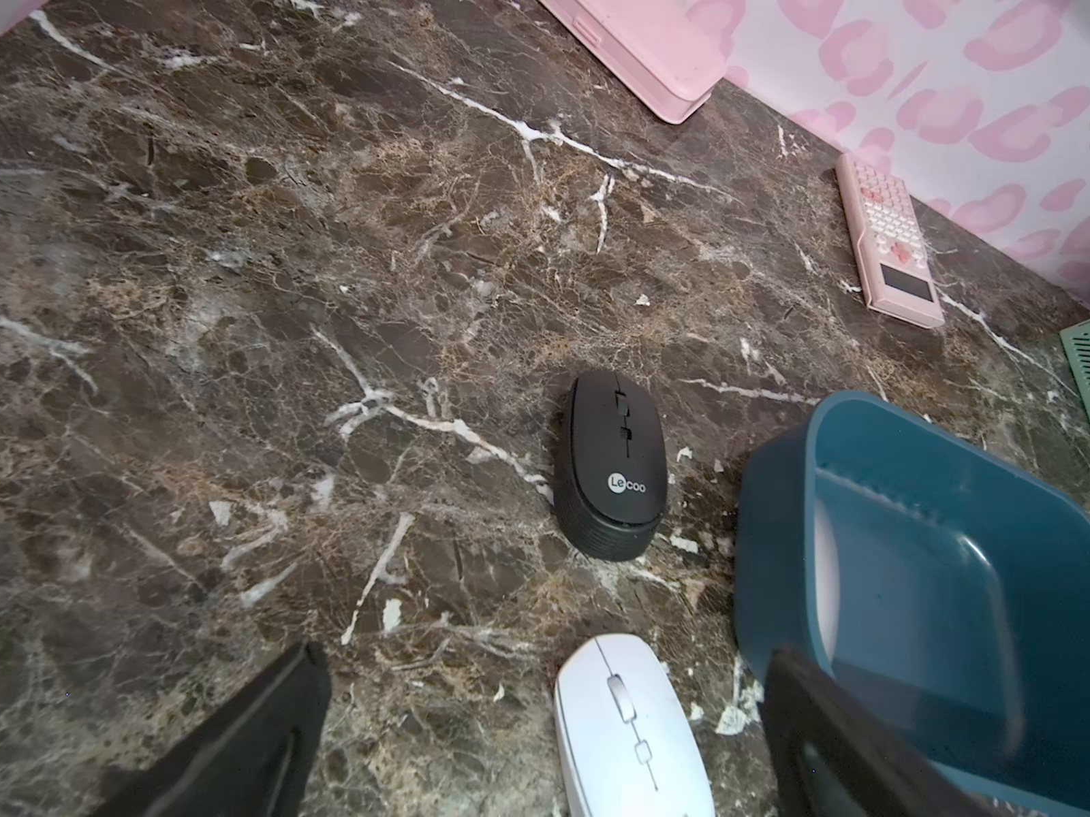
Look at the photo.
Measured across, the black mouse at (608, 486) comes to 0.058 meters.
